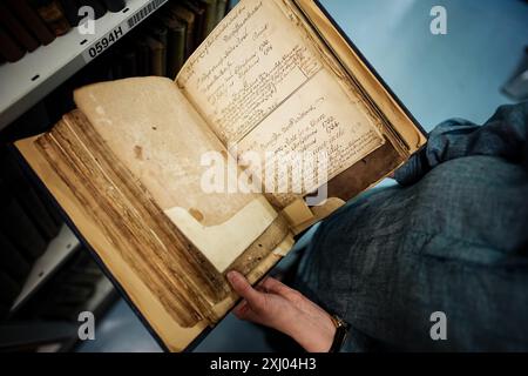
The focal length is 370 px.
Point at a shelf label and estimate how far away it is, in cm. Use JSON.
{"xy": [103, 44], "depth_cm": 57.9}
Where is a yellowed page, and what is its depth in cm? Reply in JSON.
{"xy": [174, 162], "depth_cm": 52.1}
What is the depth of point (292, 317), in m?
0.625
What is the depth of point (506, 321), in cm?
44.6
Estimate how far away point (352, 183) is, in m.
0.528
